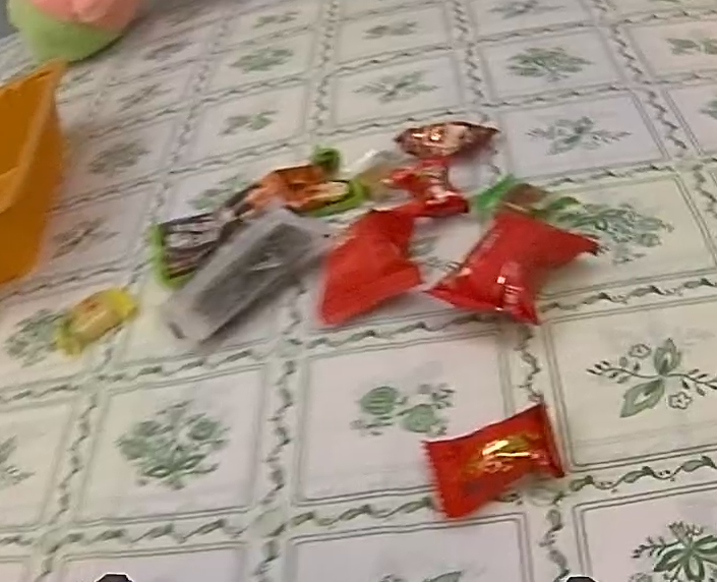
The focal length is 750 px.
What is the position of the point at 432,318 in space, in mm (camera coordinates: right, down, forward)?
(32, 12, 327)

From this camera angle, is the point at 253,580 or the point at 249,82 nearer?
the point at 253,580

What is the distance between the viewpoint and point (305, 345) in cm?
33.4

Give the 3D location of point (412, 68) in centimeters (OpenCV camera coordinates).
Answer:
(3.7, -15.2, 50.5)

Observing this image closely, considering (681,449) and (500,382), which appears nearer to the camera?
(681,449)

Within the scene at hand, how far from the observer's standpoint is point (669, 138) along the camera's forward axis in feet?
1.25

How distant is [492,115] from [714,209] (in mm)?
151

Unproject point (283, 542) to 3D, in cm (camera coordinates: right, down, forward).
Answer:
(-2.7, 9.0, 26.3)

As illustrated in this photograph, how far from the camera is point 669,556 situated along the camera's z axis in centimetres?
22.0

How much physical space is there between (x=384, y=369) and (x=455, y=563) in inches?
3.72

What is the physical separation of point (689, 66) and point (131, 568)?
418mm

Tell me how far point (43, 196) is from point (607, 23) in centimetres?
40.2

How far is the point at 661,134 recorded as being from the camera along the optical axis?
388mm

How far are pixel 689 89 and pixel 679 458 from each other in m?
0.26

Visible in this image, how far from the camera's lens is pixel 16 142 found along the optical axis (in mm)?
558

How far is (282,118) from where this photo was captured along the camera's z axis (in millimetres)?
497

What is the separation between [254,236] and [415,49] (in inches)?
9.00

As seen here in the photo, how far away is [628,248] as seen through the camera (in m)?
0.33

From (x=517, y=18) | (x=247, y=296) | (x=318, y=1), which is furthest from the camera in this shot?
(x=318, y=1)

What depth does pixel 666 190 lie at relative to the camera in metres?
0.35

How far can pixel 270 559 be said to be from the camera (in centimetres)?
25.9

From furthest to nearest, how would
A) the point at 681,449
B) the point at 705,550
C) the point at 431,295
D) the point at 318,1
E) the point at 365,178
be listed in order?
the point at 318,1 > the point at 365,178 > the point at 431,295 > the point at 681,449 > the point at 705,550

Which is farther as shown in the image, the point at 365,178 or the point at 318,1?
the point at 318,1
